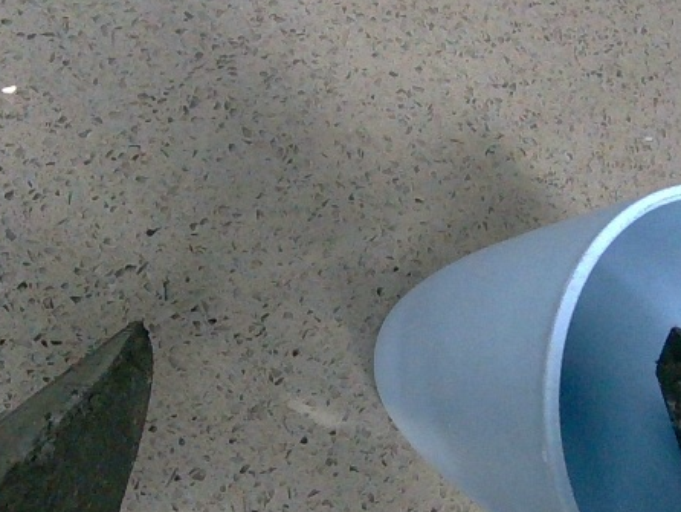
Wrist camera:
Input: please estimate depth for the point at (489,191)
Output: 216mm
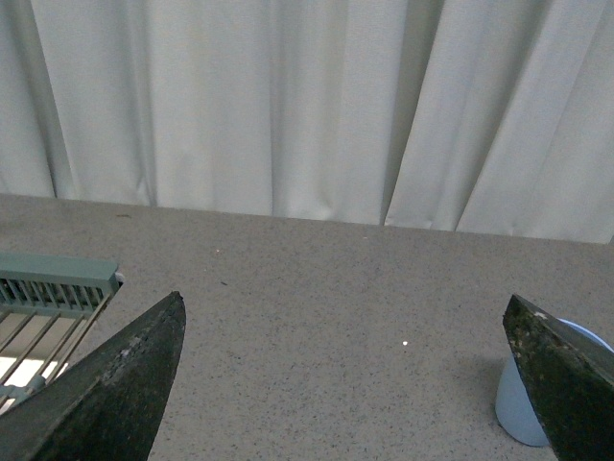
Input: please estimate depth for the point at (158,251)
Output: 563mm
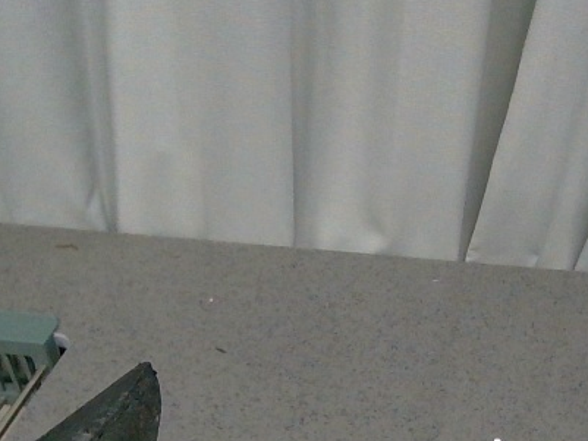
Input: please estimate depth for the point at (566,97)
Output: 542mm
